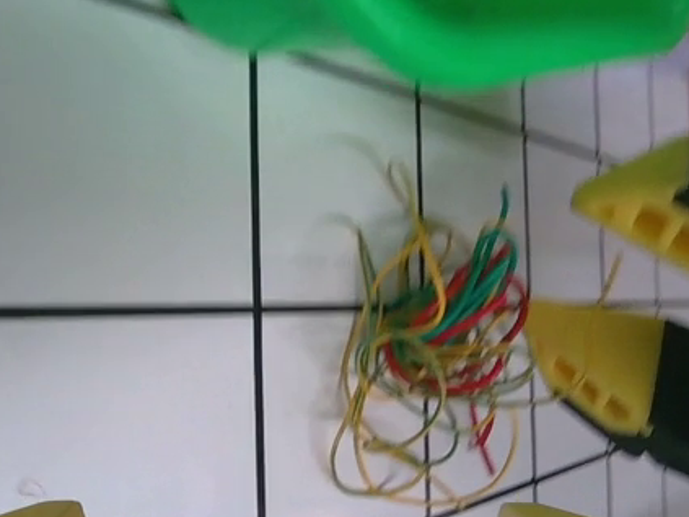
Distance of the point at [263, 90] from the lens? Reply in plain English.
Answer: The point at [263, 90] lies at roughly 0.246 m from the camera.
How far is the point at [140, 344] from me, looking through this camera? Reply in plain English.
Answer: Judging by eye, the point at [140, 344] is 0.200 m from the camera.
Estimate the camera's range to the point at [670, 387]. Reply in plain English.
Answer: The picture puts the point at [670, 387] at a depth of 0.256 m.
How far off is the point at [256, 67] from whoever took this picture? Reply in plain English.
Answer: The distance between the camera and the point at [256, 67] comes out to 0.245 m.
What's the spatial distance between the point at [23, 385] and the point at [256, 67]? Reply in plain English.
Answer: A string stretched from the point at [23, 385] to the point at [256, 67] would measure 0.141 m.
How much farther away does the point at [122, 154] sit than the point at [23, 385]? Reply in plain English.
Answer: The point at [122, 154] is more remote from the camera than the point at [23, 385] by 0.029 m.
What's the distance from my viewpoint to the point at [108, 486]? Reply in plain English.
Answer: The range from the camera to the point at [108, 486] is 0.188 m.
